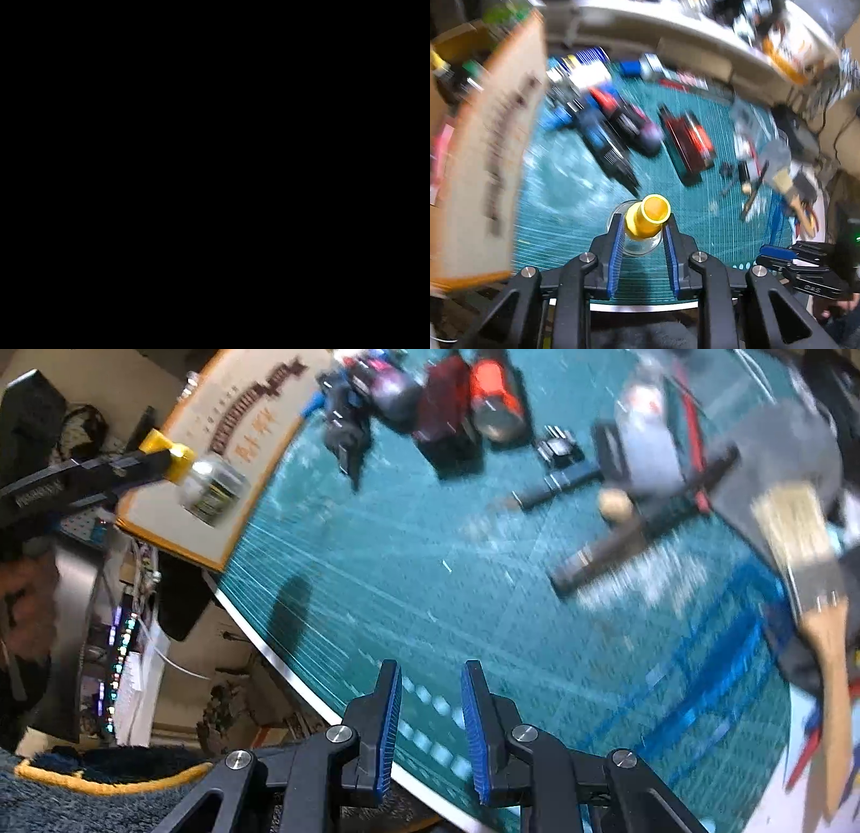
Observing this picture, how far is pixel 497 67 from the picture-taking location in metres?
0.131

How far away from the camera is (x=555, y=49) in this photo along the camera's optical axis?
348 mm

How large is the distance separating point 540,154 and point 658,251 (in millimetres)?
221

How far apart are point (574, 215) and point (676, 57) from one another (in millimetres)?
395

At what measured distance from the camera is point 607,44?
14.59 inches

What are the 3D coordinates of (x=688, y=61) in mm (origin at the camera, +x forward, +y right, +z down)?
(401, 101, -265)

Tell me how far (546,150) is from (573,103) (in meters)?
0.083

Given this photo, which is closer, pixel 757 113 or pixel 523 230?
pixel 523 230

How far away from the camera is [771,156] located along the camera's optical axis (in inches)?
14.62

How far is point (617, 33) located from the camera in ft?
1.167

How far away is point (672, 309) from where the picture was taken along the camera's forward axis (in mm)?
233

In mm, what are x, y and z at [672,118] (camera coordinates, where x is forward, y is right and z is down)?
(305, 44, -89)

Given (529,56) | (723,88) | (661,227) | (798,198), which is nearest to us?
(661,227)

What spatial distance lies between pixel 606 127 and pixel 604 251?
0.211 m

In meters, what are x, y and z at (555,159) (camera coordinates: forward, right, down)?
(0.268, -0.132, -0.023)

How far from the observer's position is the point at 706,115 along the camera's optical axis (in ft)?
1.239

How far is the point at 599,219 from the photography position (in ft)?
0.840

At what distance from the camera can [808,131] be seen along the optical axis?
421mm

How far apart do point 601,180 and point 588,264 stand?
0.209 metres

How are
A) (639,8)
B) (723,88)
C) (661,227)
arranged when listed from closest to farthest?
(661,227), (639,8), (723,88)

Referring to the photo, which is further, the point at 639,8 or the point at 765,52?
the point at 765,52

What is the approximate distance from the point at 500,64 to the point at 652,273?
1.026 ft

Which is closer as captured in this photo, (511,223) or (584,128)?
(511,223)
